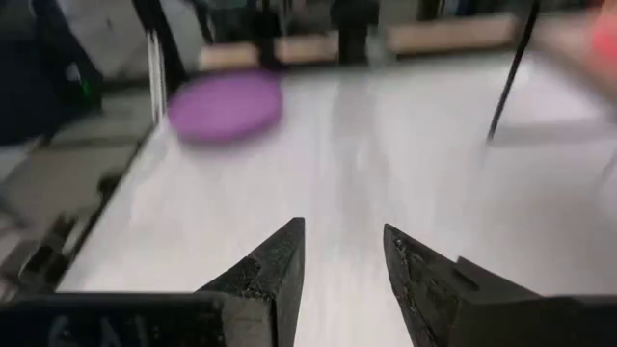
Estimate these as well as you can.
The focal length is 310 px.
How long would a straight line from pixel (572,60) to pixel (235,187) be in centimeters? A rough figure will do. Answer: Approximately 37 cm
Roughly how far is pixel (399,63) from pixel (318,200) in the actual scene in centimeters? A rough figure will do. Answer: Approximately 36 cm
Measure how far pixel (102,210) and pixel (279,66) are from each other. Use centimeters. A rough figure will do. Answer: Approximately 39 cm
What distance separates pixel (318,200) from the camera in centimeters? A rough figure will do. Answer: Approximately 37 cm
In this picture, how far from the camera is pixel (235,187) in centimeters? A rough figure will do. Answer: Approximately 40 cm
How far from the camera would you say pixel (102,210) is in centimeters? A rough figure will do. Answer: Approximately 39 cm
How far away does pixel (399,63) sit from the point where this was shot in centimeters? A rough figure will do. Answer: Approximately 58 cm
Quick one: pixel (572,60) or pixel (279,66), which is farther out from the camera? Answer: Pixel (279,66)
